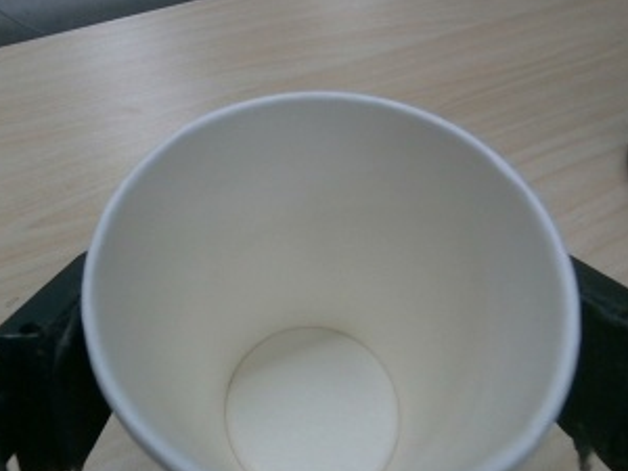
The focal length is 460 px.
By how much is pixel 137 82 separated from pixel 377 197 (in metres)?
0.21

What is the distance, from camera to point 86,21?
1.43 meters

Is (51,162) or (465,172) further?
(51,162)

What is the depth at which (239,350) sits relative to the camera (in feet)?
0.43

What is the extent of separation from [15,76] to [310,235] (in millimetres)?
246

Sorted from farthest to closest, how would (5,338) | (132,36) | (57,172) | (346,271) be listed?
(132,36) → (57,172) → (346,271) → (5,338)

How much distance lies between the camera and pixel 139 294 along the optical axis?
74 mm

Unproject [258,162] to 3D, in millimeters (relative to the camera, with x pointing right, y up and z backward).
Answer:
(-11, 14, -85)

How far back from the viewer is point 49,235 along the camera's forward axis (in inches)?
7.16

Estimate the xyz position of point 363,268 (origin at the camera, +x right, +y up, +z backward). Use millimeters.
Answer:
(11, -8, -107)

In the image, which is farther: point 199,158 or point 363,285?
point 363,285

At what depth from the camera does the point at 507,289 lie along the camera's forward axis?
0.07m

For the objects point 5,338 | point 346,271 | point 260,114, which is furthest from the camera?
point 346,271

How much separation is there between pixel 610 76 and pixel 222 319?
25.7cm

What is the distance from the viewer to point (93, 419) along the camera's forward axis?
7.3cm

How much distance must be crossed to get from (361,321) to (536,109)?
0.17m

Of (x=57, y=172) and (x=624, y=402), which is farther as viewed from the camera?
(x=57, y=172)

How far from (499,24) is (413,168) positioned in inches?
10.17

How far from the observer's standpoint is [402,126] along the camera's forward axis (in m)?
0.08

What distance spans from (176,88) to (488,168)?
8.36 inches

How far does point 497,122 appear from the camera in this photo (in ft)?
0.76

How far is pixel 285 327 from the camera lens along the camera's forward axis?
0.14m

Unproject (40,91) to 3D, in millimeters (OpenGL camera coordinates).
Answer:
(-153, 81, -242)
